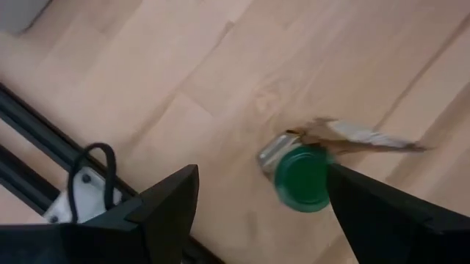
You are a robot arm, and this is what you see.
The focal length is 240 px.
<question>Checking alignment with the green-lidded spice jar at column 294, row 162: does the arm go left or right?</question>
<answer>From what I can see, right.</answer>
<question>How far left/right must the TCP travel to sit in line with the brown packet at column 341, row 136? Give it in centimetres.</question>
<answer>Close to 6.1 cm right.</answer>
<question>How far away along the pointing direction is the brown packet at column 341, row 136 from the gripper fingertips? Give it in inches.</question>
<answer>Approx. 2.2 in.</answer>
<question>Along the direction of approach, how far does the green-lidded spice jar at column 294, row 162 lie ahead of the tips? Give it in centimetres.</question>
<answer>3.9 cm ahead.</answer>
